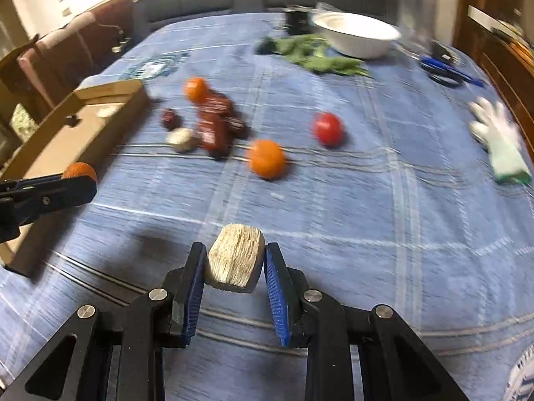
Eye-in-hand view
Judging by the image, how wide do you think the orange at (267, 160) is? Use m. Roughly 0.033 m
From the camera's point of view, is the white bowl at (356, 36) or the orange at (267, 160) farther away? The white bowl
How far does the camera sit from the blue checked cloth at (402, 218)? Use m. Roughly 0.155 m
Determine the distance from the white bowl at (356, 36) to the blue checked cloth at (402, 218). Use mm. Roughly 264 mm
